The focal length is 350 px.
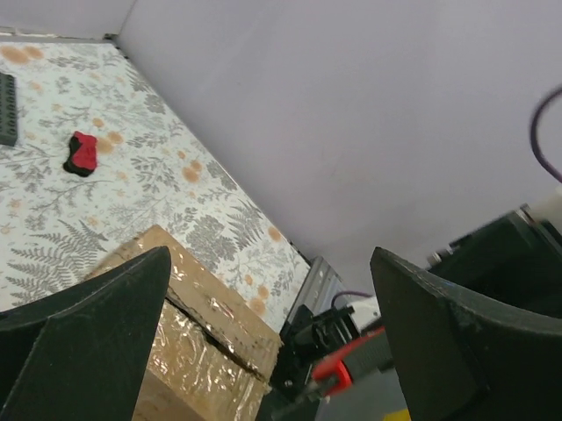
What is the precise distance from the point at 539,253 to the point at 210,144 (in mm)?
757

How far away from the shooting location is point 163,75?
83.1 cm

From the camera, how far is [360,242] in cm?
83.5

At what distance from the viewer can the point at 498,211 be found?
701mm

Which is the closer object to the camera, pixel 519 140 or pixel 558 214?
pixel 558 214

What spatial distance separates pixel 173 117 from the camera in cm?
79.4

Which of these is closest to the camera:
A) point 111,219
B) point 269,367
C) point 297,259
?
point 269,367

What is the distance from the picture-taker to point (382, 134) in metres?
0.716

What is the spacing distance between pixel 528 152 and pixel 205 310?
67.1 centimetres

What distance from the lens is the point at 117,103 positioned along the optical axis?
2.264ft

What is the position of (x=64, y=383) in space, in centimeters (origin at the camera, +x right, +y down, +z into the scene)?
(-4.6, 3.8, 7.5)

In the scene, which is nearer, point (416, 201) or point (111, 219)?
point (111, 219)

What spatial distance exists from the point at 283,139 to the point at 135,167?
332mm

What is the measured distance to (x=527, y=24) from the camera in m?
0.561

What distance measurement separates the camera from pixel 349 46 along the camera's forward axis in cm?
67.1

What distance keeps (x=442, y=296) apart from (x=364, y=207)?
724 mm

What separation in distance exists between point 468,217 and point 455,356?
0.742 metres

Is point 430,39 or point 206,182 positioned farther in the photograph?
point 206,182

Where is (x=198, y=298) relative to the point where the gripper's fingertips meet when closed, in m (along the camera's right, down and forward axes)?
(-0.063, 0.054, 0.140)

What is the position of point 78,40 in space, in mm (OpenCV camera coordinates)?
(-416, -368, 724)

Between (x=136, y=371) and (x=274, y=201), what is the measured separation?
29.77 inches

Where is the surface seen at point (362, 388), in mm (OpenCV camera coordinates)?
(188, 374, 730)

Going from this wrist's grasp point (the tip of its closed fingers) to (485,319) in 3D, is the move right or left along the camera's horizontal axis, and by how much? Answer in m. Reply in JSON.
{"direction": "right", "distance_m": 0.046}

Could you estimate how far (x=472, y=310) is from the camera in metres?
0.080

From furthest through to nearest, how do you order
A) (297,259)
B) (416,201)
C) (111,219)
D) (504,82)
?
1. (297,259)
2. (416,201)
3. (504,82)
4. (111,219)

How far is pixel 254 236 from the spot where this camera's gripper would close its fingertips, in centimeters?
61.3

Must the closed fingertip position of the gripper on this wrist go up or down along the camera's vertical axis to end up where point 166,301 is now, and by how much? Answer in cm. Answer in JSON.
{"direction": "down", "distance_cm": 5.1}
